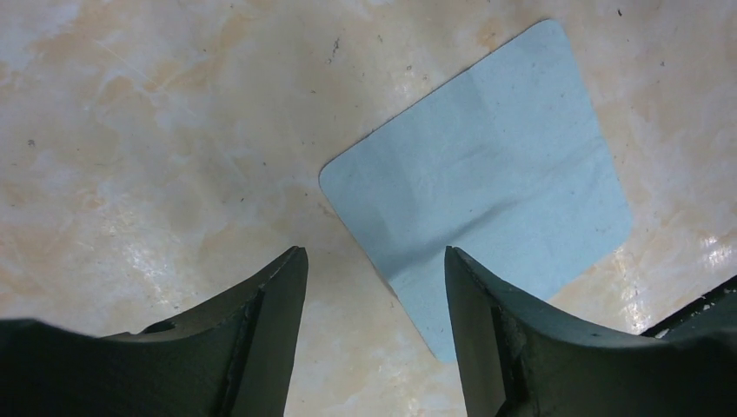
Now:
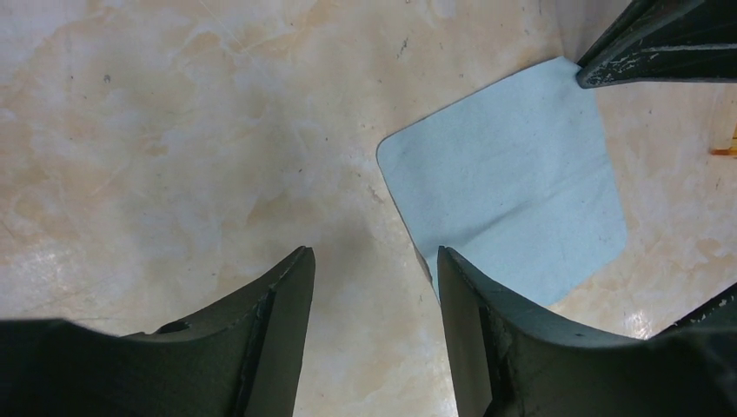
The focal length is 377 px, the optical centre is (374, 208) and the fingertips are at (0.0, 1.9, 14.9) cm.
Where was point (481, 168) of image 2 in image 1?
[442, 176]
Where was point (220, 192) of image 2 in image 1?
[166, 232]
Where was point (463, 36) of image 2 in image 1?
[406, 21]
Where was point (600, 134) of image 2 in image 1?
[589, 114]
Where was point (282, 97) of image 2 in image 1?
[209, 130]
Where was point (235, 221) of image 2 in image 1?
[186, 256]
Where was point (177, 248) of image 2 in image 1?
[136, 289]
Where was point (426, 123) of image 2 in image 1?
[371, 140]
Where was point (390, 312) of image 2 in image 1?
[360, 321]
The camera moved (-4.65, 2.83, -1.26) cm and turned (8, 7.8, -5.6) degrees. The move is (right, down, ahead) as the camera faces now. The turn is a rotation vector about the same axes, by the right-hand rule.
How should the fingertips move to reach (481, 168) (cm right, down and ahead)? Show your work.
Same point in image 1: (442, 176)
Lens distortion: small
Corrected for the turn = (442, 176) rotated by (-8, -7.8, 5.6) degrees = (390, 233)
Shift in x = 390 - 481 = -91 px
Pixels from centre = 390 - 374 = 16 px
Depth = (focal length · move right - pixels from centre · move ahead) / shift = (377 · (-4.65) - 16 · (-1.26)) / (-91) = (-1753.05 - (-20.16)) / (-91) = -1732.89 / (-91) = 19.0 cm
Right of the camera = (x - centre x) · depth / focal length = (481 - 374) · 19.0 / 377 = 5.4 cm
Down from the camera = (y - centre y) · depth / focal length = (168 - 208) · 19.0 / 377 = -2.0 cm
Offset = (right, down, depth) - fingertips = (5.4, -2.0, 19.0) - (0.0, 1.9, 14.9) = (5.4, -3.9, 4.1) cm
Would the fingertips close on that exact spot? no
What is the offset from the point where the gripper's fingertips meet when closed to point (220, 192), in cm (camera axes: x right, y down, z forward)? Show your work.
Same point in image 1: (166, 232)
Lens distortion: small
Corrected for the turn = (166, 232) rotated by (-8, -7.8, 5.6) degrees = (85, 265)
Shift in x = 85 - 220 = -135 px
Pixels from centre = 85 - 374 = -289 px
Depth = (focal length · move right - pixels from centre · move ahead) / shift = (377 · (-4.65) - (-289) · (-1.26)) / (-135) = (-1753.05 - 364.14) / (-135) = -2117.19 / (-135) = 15.7 cm
Right of the camera = (x - centre x) · depth / focal length = (220 - 374) · 15.7 / 377 = -6.4 cm
Down from the camera = (y - centre y) · depth / focal length = (192 - 208) · 15.7 / 377 = -0.7 cm
Offset = (right, down, depth) - fingertips = (-6.4, -0.7, 15.7) - (0.0, 1.9, 14.9) = (-6.4, -2.6, 0.8) cm
Would the fingertips close on that exact spot? no
